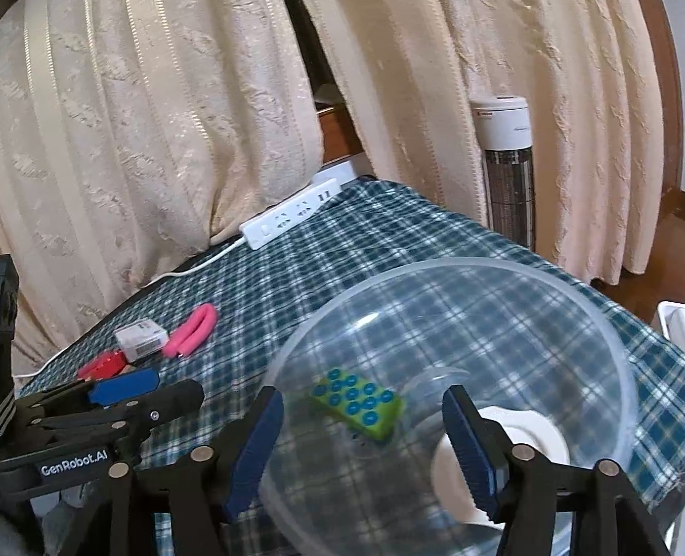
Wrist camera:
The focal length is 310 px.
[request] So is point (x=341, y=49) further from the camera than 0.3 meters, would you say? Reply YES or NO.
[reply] YES
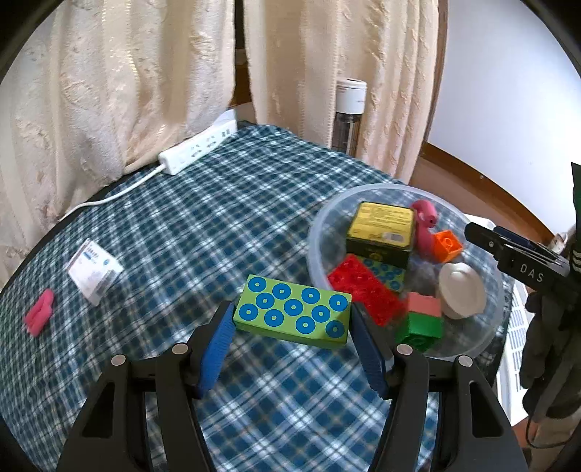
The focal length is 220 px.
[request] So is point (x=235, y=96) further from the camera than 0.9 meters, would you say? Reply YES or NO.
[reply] NO
